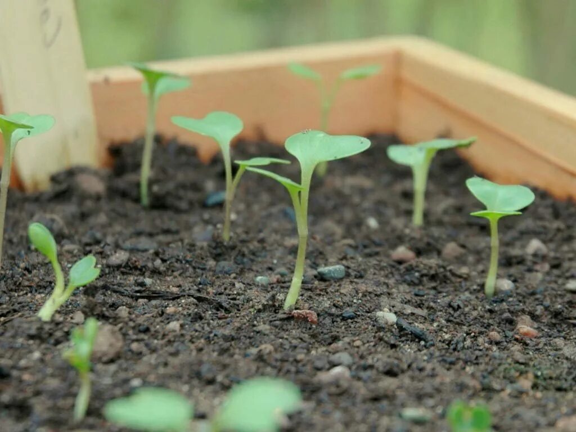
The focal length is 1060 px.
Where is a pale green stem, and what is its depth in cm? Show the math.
Location: (148, 151)
Edge pixels: (143, 206), (152, 91)
Size in the image = √((152 − 143)² + (206 − 91)²) = 115 px
True size ≈ 3.0 cm
Distance from the camera = focal length × true size ÷ size in the image = 1060 × 3.0 ÷ 115 = 27.7 cm
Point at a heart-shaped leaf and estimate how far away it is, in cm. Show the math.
Location: (323, 147)
Edge pixels: (286, 149), (369, 144)
Size in the image = √((369 − 286)² + (149 − 144)²) = 83 px
True size ≈ 1.7 cm
Distance from the camera = focal length × true size ÷ size in the image = 1060 × 1.7 ÷ 83 = 21.7 cm
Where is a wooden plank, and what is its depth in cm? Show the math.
Location: (255, 93)
Edge pixels: (96, 107), (393, 81)
Size in the image = √((393 − 96)² + (107 − 81)²) = 298 px
True size ≈ 9.1 cm
Distance from the camera = focal length × true size ÷ size in the image = 1060 × 9.1 ÷ 298 = 32.4 cm
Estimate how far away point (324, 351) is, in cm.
20.6
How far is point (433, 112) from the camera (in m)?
0.326
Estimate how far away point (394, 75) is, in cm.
34.2
